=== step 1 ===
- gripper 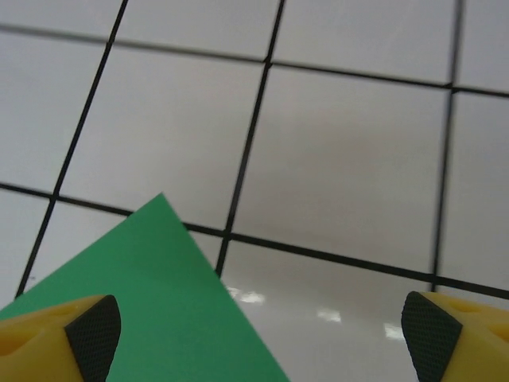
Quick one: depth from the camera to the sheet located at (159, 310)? About 15.3 centimetres.
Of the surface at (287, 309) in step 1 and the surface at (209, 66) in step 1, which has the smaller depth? The surface at (287, 309) in step 1.
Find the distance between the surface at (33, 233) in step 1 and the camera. About 16.8 centimetres.
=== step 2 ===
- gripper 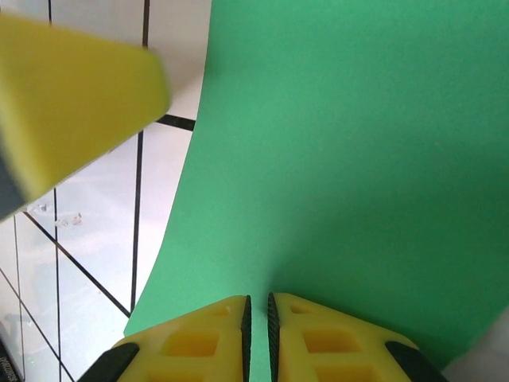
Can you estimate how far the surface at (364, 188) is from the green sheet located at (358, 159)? About 0.7 centimetres.
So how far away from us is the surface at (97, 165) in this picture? About 16.1 centimetres.
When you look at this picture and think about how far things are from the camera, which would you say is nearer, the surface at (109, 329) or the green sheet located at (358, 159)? The green sheet located at (358, 159).
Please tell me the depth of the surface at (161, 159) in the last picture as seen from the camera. About 12.5 centimetres.
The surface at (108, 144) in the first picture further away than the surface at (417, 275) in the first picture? Yes.
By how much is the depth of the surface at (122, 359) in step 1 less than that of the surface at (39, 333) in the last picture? 12.3 centimetres.
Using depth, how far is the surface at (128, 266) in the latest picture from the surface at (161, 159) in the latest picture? About 6.1 centimetres.
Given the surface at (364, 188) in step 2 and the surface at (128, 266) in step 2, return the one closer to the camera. The surface at (364, 188) in step 2.
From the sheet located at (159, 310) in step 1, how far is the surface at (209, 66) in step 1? About 13.5 centimetres.
